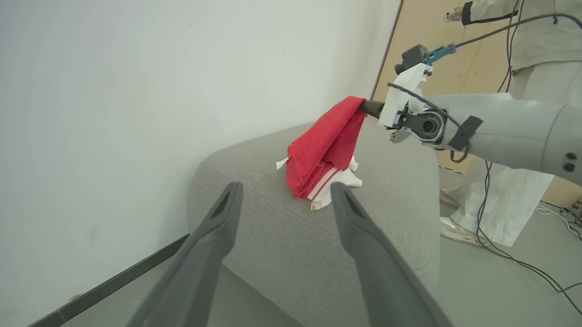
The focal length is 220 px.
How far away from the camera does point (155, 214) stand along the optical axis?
1.819ft

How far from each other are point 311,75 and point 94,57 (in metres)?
0.703

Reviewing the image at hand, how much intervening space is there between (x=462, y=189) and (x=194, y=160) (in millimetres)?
1091

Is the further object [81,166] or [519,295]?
[519,295]

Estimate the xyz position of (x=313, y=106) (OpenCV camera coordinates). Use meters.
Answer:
(0.104, -0.234, 1.014)

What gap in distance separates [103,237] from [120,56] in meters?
0.379

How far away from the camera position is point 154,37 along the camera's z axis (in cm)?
39.3

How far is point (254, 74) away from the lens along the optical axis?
635 mm

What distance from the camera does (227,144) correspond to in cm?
66.6

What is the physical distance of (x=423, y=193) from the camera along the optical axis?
523 mm

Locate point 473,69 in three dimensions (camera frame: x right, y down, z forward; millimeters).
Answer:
(1331, -640, 1561)

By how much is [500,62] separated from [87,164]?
2237mm

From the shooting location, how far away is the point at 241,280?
2.018 feet

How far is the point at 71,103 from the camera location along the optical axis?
333 millimetres

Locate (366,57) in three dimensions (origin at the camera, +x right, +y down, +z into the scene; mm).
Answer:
(471, -616, 1361)

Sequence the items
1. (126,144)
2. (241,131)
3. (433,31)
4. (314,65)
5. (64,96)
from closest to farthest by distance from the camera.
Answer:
(64,96) < (126,144) < (241,131) < (314,65) < (433,31)

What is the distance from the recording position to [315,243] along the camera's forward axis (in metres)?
0.384

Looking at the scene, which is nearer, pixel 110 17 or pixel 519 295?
pixel 110 17

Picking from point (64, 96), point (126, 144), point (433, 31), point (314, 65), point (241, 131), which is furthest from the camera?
point (433, 31)

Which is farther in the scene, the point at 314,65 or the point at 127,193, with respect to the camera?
the point at 314,65

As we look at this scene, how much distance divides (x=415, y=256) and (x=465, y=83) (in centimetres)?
181.0

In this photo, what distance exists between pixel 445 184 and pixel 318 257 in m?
1.417

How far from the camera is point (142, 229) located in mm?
540
